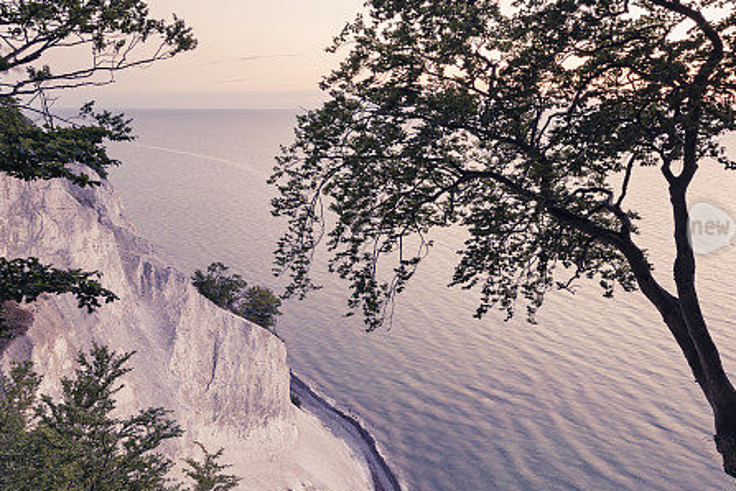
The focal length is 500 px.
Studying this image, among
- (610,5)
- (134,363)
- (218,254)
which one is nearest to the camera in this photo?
(610,5)

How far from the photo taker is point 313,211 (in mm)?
11459

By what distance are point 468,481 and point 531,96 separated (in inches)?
1306

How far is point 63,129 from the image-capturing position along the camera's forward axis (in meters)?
7.58

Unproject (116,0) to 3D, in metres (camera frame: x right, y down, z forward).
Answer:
(-5.33, -5.25, 10.79)

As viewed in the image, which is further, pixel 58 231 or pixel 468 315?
pixel 468 315

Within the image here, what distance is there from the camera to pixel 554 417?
41905 millimetres

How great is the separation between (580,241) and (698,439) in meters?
35.9

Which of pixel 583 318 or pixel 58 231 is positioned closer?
pixel 58 231

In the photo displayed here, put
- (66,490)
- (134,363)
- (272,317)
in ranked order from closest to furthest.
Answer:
(66,490) < (134,363) < (272,317)

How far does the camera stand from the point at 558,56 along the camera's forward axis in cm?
1052

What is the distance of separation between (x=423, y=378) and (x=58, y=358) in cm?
3350

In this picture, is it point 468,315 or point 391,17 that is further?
point 468,315

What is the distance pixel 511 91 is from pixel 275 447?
29.1 m

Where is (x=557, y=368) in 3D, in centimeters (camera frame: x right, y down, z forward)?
(1888, 1199, 4888)

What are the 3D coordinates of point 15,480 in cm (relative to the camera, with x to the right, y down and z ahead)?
(-821, 547, 1244)

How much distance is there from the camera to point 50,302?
23.3m

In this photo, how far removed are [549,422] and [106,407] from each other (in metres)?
36.3

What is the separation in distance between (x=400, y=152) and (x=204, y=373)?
24143 millimetres

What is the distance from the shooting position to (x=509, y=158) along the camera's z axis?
11909mm

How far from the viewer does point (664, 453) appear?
37.0 m

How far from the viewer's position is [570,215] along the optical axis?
11.3 m

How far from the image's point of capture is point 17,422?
14.7m
